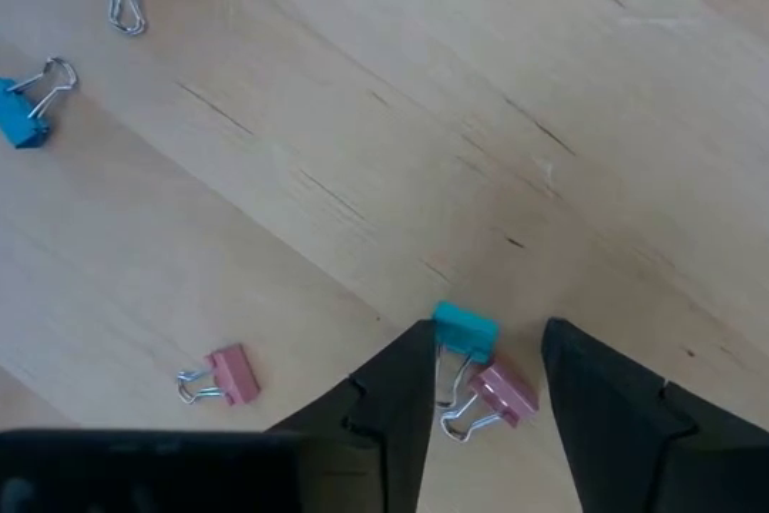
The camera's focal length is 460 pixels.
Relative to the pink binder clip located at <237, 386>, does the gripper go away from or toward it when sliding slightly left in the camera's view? toward
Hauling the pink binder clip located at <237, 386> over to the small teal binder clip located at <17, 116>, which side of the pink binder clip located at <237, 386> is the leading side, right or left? left
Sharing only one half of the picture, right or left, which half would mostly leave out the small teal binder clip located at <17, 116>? right
